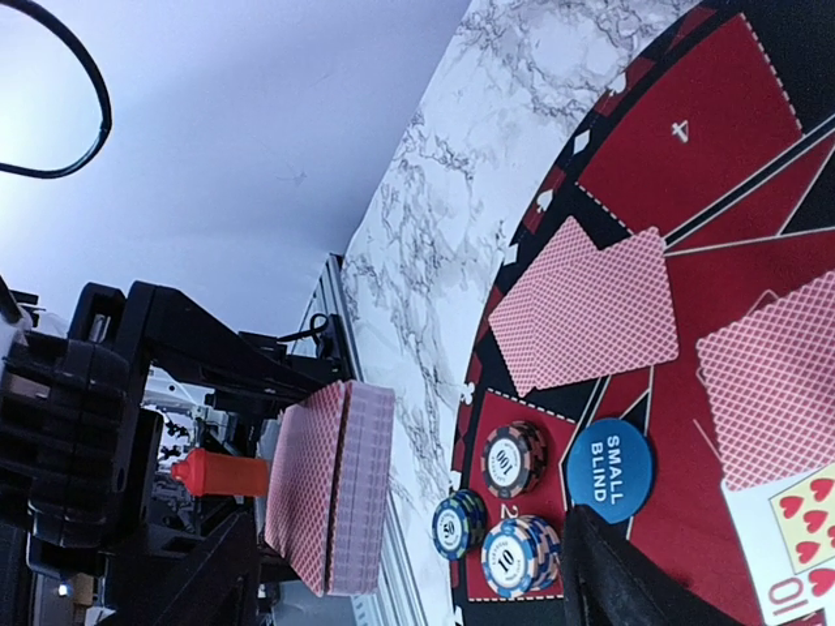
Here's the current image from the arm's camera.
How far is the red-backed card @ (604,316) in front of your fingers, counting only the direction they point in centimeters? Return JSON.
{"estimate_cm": 12.2}
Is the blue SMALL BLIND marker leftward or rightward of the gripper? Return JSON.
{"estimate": "right"}
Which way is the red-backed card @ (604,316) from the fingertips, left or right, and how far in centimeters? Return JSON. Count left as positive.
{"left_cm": -9.6}
